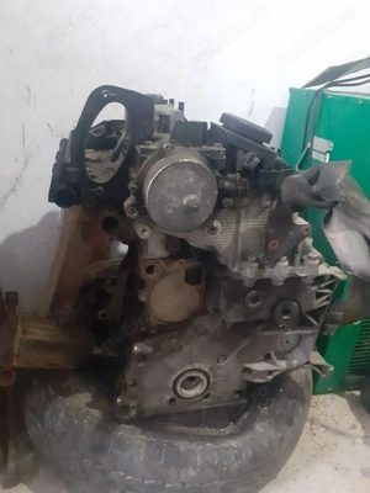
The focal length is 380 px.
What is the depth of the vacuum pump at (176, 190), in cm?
50.2
